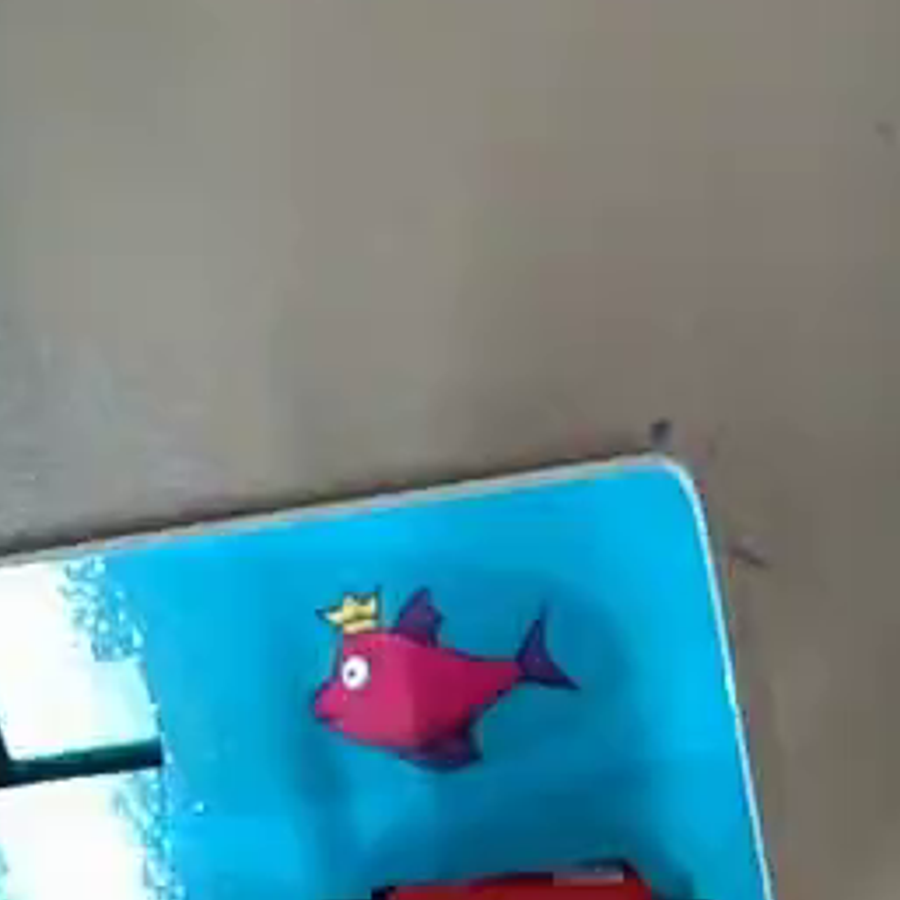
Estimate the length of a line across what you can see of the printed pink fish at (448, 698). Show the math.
True size ≈ 1.8 cm
Edges: (400, 618), (478, 747)
Size in pixels = √((478 − 400)² + (747 − 618)²) = 151 px
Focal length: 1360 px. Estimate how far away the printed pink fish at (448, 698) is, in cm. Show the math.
Distance from the camera = focal length × true size ÷ size in pixels = 1360 × 1.8 ÷ 151 = 16.2 cm
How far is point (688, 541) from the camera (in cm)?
15.1
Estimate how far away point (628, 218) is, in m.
0.145
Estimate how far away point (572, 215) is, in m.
0.146
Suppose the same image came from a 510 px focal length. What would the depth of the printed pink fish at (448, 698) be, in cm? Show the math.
Distance from the camera = focal length × true size ÷ size in pixels = 510 × 1.8 ÷ 151 = 6.1 cm
